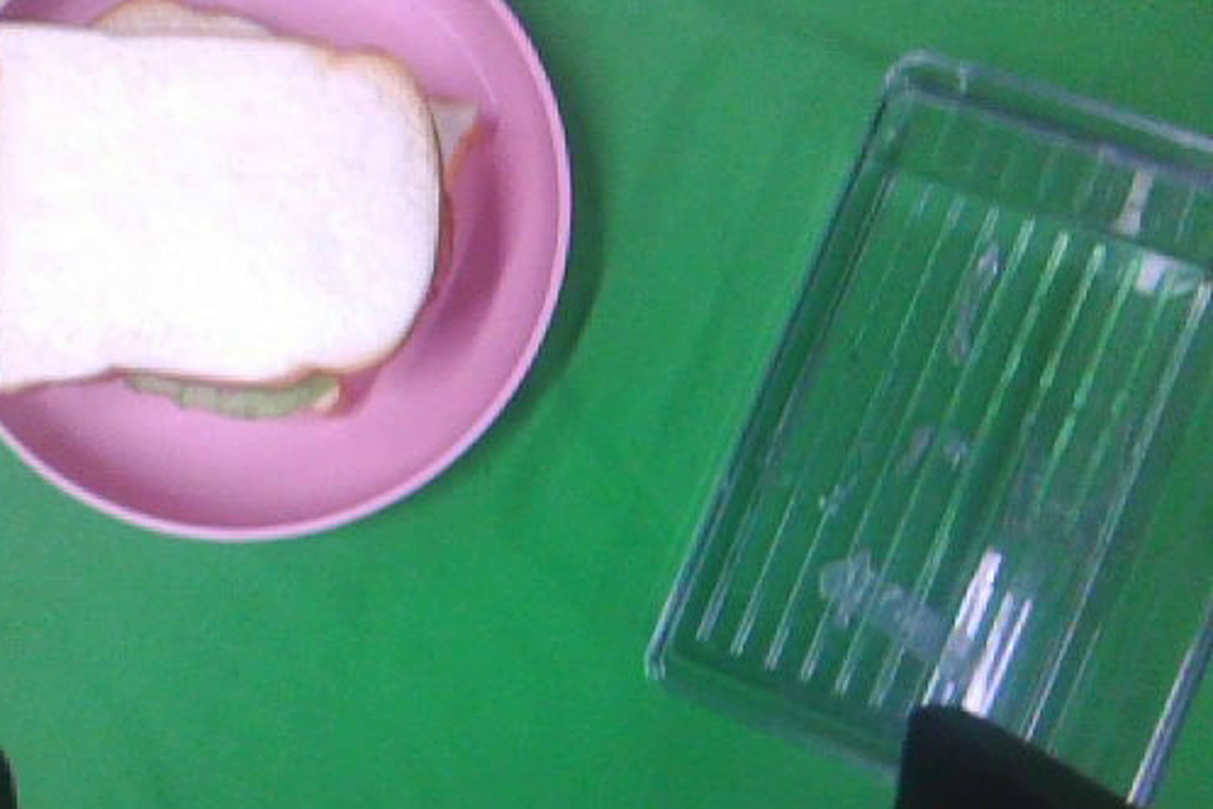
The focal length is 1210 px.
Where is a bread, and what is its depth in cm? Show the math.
Position in the image: (215, 203)
Opposite edges: (212, 34), (217, 380)
Size in pixels = √((217 - 212)² + (380 - 34)²) = 346 px
Real size ≈ 9.8 cm
Depth = focal length × real size / size in pixels = 1210 × 9.8 / 346 = 34.3 cm
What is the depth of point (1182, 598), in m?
0.370
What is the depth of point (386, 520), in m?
0.399
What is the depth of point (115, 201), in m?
0.347
